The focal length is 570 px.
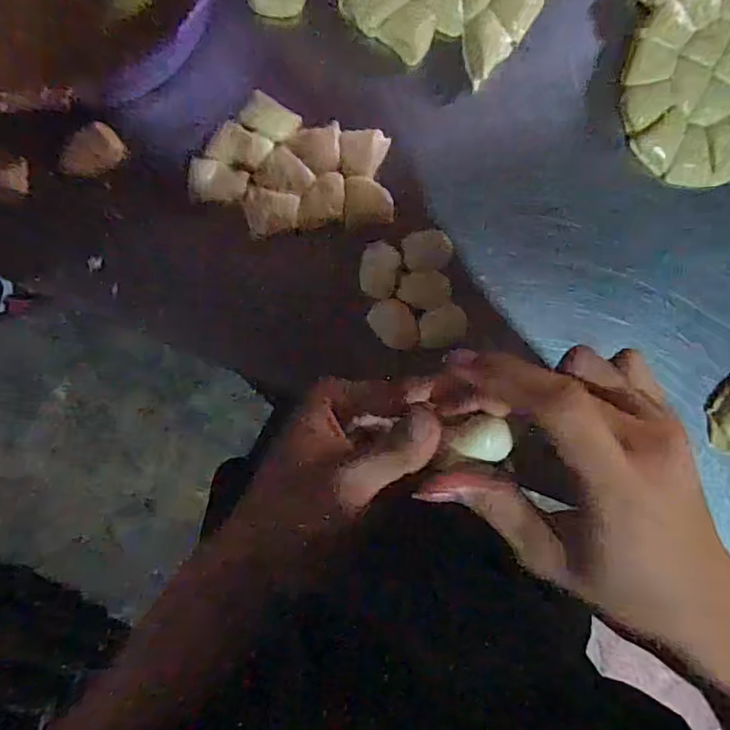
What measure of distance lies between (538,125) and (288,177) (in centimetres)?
21.4

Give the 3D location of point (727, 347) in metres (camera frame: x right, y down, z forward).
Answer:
(0.325, -0.016, 0.489)

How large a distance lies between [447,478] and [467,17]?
390mm

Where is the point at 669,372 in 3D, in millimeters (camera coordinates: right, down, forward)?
(270, 5, 487)

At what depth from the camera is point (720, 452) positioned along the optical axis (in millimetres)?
490

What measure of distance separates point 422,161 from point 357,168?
2.23 inches

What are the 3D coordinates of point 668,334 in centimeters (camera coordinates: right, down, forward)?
(27.1, -2.8, 48.8)

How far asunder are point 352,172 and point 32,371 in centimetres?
27.8

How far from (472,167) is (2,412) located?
0.392m

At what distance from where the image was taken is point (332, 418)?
0.281 meters

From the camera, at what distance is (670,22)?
0.438 m

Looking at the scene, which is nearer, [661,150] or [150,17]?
[150,17]

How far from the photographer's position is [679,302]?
49.1 centimetres

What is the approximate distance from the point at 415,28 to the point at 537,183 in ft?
0.528

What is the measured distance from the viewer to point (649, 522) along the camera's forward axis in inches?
7.95

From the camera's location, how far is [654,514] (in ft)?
0.659

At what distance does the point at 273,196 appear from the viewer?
44.9cm

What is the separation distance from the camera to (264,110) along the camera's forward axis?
0.444 meters

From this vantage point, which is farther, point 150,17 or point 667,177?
point 667,177

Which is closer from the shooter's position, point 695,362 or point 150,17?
point 150,17

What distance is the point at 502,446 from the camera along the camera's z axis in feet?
0.805
